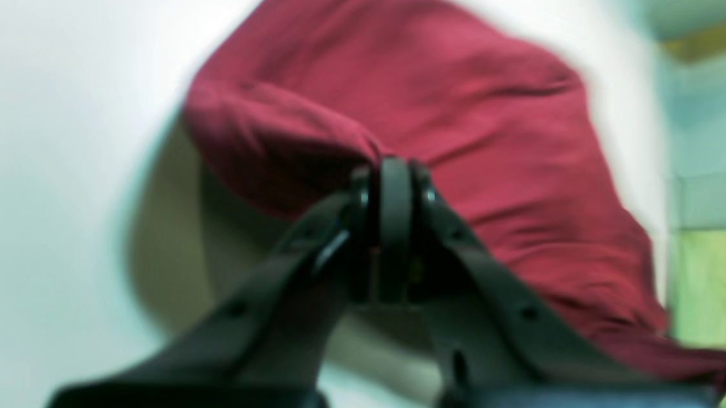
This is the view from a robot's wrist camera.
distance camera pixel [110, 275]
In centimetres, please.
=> Close to 17.3 cm.
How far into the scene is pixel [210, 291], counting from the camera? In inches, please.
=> 7.5 in.
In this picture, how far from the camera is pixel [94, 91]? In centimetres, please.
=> Close to 17.5 cm.
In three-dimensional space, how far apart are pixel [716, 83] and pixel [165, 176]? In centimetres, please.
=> About 95.6 cm.
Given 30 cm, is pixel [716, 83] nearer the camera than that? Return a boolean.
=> false
